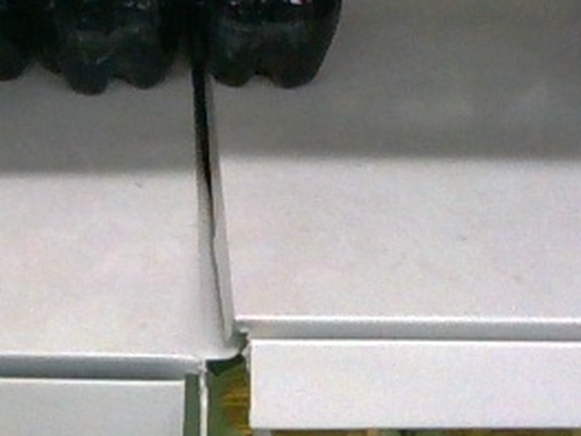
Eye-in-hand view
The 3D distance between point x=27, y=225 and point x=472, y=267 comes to 0.175 meters.
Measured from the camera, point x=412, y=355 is 0.313 meters away.
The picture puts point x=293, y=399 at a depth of 0.314 meters.
